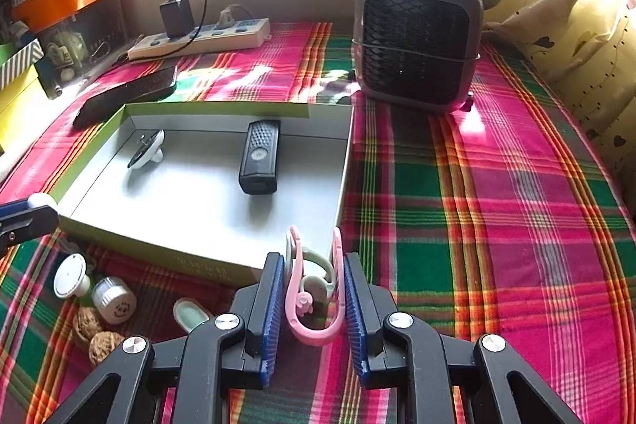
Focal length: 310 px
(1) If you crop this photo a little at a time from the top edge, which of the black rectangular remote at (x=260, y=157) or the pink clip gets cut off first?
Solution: The black rectangular remote.
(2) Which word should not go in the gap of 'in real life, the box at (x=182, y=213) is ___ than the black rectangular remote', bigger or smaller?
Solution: Smaller.
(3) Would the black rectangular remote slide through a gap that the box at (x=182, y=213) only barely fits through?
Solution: Yes.
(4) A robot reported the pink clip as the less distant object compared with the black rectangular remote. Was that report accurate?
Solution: Yes.
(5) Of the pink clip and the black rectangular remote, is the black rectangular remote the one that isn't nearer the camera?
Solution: Yes.
